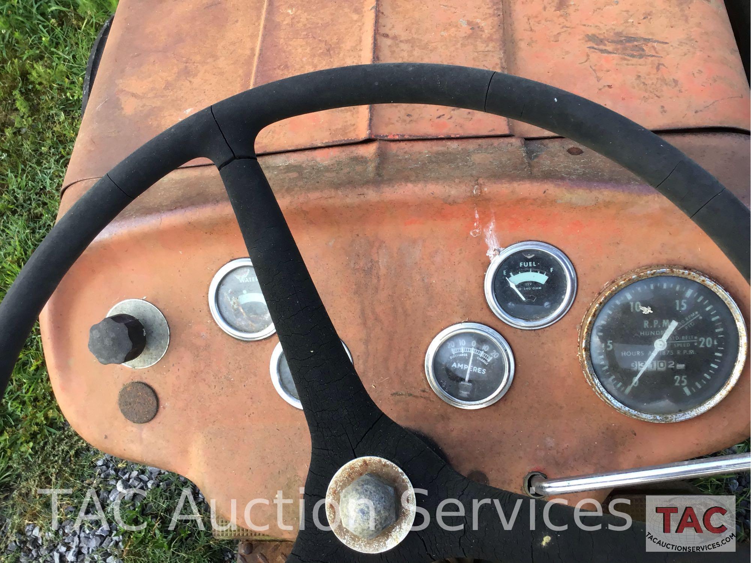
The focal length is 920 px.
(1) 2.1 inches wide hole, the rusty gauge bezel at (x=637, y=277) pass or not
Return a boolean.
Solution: false
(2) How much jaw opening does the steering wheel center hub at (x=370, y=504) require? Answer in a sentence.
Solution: The width across the steering wheel center hub at (x=370, y=504) works out to 2.0 inches.
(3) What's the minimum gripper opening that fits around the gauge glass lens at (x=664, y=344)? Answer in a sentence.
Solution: Width-wise, the gauge glass lens at (x=664, y=344) comes in at 3.6 inches.
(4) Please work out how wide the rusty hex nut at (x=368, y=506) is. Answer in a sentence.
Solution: A gripper closing on the rusty hex nut at (x=368, y=506) needs an opening of about 1.2 inches.
